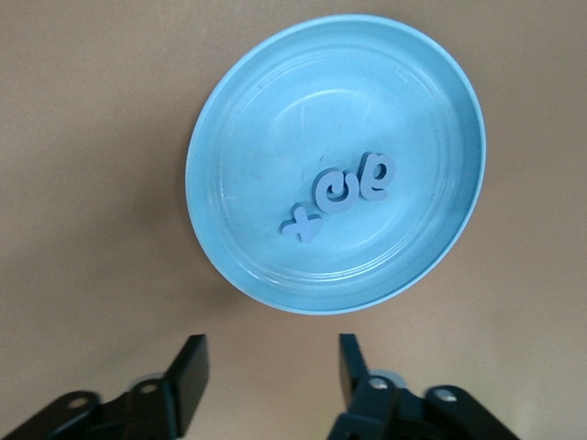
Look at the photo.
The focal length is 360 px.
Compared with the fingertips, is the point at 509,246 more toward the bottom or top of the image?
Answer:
The point at 509,246 is nearer the top of the image than the fingertips.
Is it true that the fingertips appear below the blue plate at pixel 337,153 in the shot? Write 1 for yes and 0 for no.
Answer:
1.
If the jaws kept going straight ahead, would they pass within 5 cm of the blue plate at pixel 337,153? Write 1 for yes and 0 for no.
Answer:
0
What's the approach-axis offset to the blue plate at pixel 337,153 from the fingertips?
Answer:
Roughly 0.085 m ahead of the tips.
